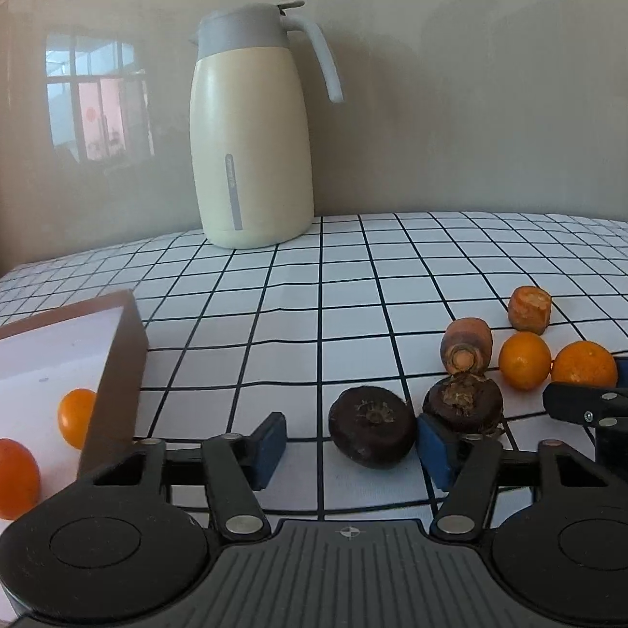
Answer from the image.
(1) If only the right half of the picture were kept, would the dark brown fruit at [467, 404] be cropped out?
Solution: no
(2) When the dark brown fruit at [467, 404] is dragged toward the photo's centre, which side of it trails, right or left?
Solution: right
